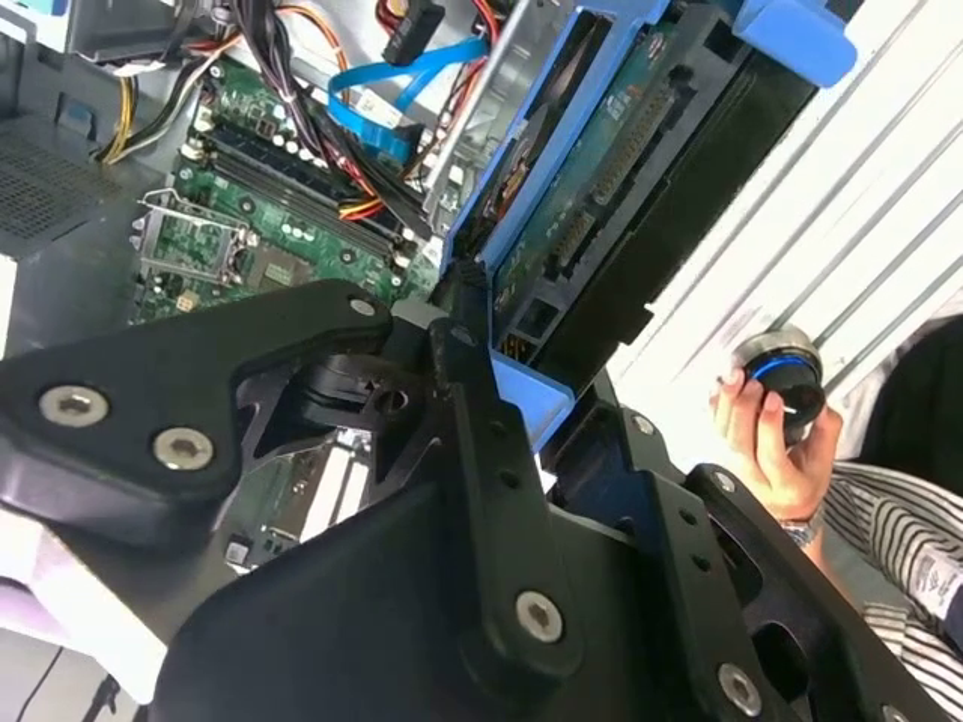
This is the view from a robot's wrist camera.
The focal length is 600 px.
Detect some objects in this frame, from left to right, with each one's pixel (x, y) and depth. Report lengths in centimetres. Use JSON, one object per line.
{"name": "green motherboard", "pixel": [244, 211], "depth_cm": 41.3}
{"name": "blue flat cable", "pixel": [391, 145], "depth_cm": 22.4}
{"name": "wristwatch", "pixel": [802, 534], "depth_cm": 50.4}

